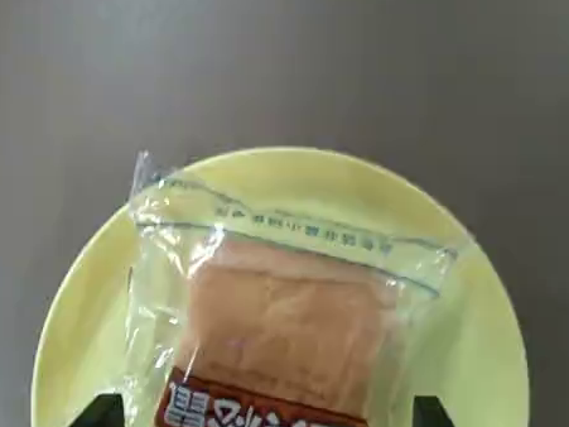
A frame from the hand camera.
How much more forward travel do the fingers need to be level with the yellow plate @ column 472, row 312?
4.8 centimetres forward.

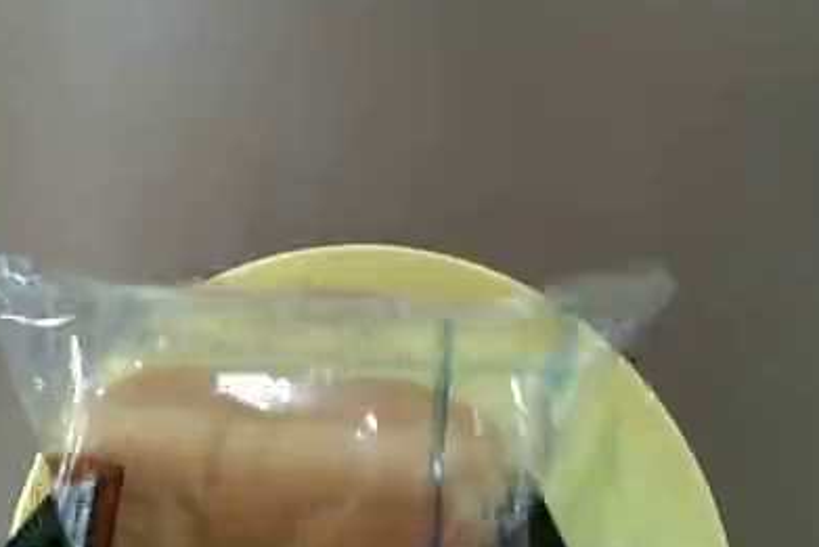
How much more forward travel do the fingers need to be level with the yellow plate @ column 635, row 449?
5.7 centimetres forward.

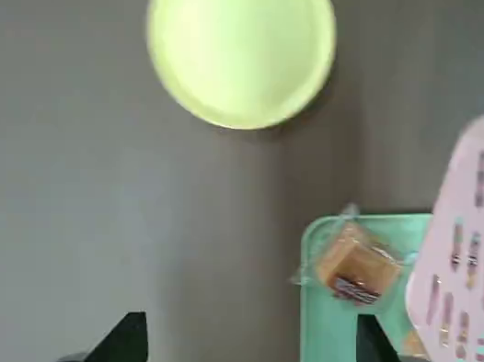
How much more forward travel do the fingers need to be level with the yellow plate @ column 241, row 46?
24.5 centimetres forward.

